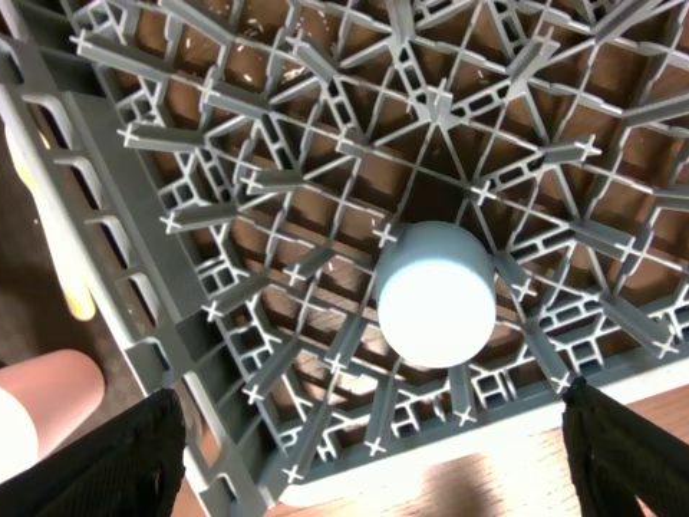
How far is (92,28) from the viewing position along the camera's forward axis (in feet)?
1.091

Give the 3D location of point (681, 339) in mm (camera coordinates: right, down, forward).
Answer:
(215, 52, 287)

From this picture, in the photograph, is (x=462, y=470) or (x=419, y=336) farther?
(x=462, y=470)

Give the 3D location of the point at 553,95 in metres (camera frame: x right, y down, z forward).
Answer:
(0.131, -0.102, 0.284)

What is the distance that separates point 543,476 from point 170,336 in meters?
0.285

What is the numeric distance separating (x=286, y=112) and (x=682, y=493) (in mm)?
302

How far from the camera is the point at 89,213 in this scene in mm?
278

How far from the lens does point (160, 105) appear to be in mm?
332

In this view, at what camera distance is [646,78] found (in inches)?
10.67

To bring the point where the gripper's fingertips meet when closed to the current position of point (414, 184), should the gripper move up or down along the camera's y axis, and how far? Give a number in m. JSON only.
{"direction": "up", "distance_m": 0.084}

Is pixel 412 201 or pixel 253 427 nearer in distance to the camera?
pixel 412 201

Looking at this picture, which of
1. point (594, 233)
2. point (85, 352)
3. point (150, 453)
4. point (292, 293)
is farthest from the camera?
point (85, 352)

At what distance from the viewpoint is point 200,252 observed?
35.1cm

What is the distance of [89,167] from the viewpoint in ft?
0.961

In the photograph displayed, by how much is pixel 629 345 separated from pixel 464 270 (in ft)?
0.561

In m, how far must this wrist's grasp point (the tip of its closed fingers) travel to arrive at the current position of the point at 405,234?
0.180

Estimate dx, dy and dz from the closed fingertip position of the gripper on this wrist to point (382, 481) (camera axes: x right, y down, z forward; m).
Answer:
(0.023, 0.124, 0.234)

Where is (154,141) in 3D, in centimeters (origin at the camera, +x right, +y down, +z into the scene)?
(-11.6, -7.2, 29.0)

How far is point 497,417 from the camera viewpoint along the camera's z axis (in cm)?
30.9

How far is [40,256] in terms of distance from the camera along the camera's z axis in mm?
382

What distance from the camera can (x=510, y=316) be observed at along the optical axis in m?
0.313

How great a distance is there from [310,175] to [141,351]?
0.152 metres

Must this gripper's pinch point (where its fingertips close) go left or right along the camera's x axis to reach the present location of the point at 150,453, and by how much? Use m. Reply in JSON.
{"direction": "left", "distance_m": 0.038}

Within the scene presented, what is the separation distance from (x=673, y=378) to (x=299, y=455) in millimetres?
237

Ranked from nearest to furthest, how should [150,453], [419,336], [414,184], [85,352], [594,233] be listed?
[150,453] → [419,336] → [594,233] → [414,184] → [85,352]

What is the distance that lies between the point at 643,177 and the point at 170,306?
12.51 inches

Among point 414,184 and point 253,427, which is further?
point 253,427
